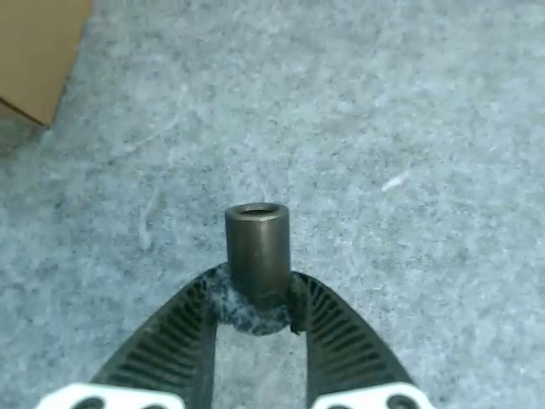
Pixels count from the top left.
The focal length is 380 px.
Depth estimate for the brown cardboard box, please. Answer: It's about 14.4cm away.
